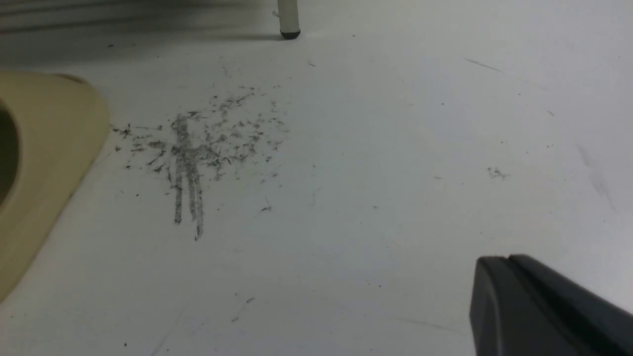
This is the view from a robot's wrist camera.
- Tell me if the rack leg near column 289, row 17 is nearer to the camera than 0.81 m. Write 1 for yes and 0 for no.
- 1
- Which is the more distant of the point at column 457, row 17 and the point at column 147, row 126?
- the point at column 457, row 17
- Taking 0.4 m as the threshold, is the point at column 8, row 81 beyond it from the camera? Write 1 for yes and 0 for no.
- 0
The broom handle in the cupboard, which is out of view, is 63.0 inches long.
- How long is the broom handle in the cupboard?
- 63.0 inches
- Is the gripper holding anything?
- No, nothing visible
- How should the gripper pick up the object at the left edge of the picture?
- Move the camera to see the whole object first, then grip it gently by its rim.
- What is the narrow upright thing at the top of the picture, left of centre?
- A pale leg with a black foot
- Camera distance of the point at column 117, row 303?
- 0.263 m
